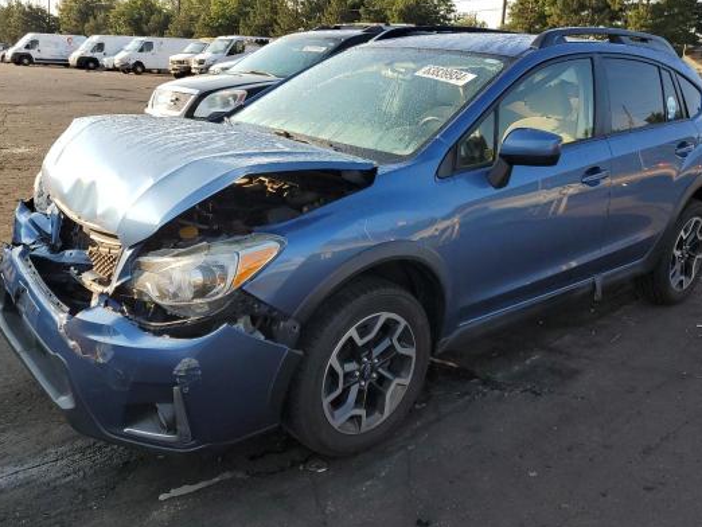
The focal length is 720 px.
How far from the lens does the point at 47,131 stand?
1326 centimetres

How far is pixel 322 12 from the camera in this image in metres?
71.6

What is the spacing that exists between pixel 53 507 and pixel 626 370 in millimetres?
3041

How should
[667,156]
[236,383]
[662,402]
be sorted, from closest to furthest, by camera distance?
[236,383], [662,402], [667,156]

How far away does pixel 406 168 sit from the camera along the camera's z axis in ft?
10.3

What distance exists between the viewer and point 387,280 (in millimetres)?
3115

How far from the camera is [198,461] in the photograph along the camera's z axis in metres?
3.09

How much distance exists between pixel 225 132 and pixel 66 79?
30344 mm

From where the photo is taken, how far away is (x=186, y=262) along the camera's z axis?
2620 mm

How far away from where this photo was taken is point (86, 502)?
2.80 m

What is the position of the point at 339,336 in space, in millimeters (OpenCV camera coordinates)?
(-45, 291, 2841)

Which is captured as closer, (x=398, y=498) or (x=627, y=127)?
(x=398, y=498)

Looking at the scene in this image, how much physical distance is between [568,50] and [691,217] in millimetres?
1802

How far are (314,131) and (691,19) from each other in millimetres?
79240

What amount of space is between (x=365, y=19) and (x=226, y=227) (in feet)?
259

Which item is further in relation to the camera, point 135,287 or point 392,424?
point 392,424

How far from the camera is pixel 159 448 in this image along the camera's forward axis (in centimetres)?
260

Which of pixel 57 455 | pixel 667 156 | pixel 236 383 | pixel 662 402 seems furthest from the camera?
pixel 667 156

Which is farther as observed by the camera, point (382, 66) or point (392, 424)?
point (382, 66)

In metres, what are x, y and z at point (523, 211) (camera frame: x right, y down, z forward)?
(0.86, -0.26, 3.53)

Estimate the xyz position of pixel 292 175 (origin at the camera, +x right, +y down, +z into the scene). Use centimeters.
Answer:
(-24, -36, 296)

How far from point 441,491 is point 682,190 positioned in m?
2.97

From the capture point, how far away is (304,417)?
283 centimetres
